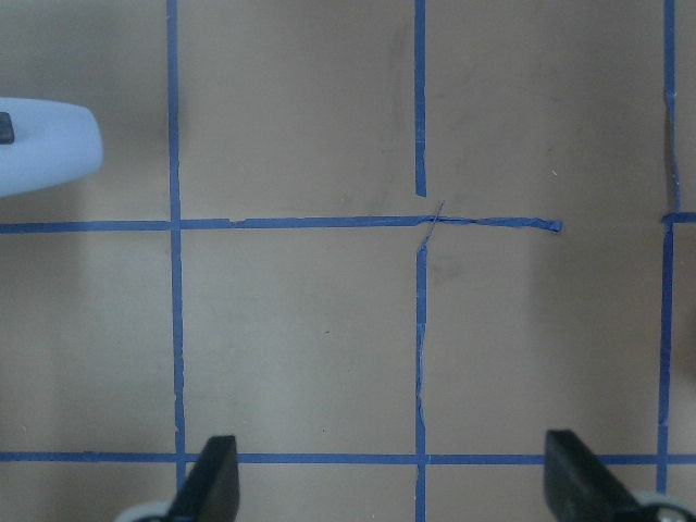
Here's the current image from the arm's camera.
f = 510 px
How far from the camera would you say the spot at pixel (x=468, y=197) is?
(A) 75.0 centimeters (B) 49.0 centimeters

B

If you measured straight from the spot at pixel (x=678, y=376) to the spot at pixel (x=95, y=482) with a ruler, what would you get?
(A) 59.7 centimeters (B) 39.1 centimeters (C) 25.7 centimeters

A

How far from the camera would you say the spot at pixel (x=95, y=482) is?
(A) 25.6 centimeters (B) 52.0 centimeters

B

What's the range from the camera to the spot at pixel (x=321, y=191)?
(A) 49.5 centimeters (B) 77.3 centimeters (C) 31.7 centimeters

A

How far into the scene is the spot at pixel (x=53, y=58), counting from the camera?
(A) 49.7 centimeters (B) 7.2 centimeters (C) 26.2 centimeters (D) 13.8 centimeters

A

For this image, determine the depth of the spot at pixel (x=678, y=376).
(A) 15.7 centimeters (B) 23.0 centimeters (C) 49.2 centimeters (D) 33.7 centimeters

C

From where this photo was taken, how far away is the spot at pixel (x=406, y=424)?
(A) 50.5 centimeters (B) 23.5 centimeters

A

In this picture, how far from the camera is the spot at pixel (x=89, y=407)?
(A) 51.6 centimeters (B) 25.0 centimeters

A

